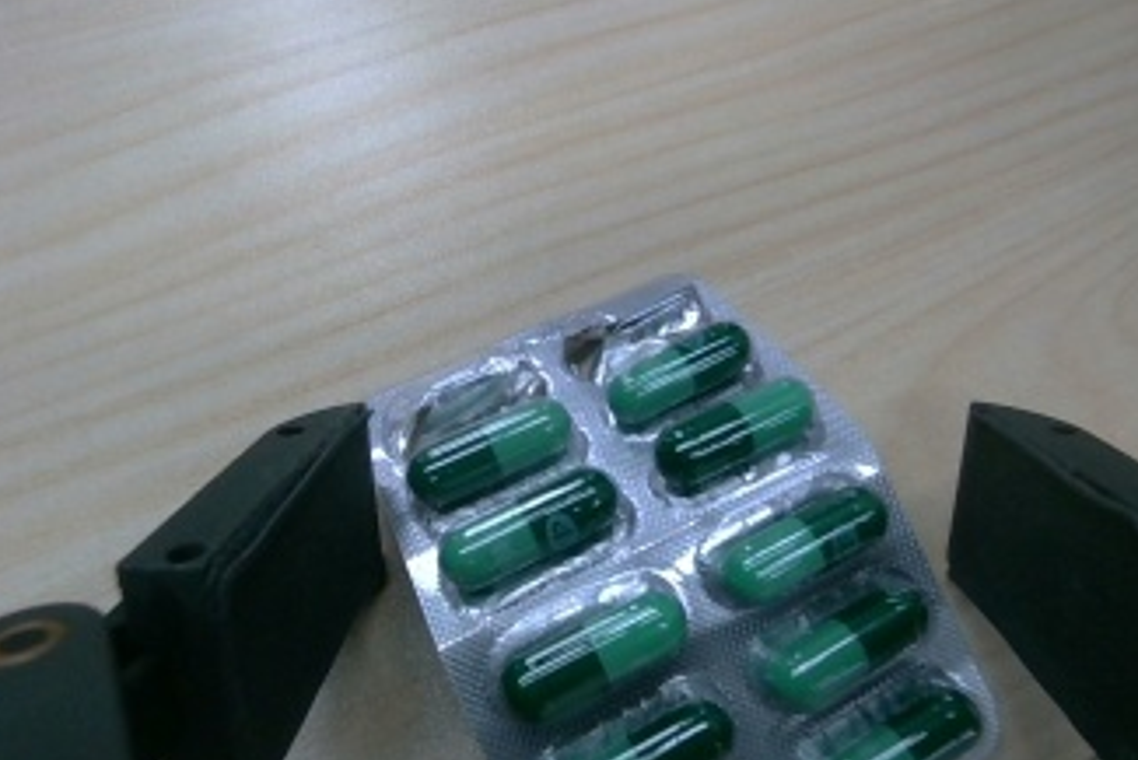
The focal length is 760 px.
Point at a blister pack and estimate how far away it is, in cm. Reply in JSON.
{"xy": [702, 642], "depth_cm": 7.7}
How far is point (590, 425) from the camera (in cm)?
8.7
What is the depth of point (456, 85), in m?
0.15
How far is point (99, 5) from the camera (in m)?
0.16
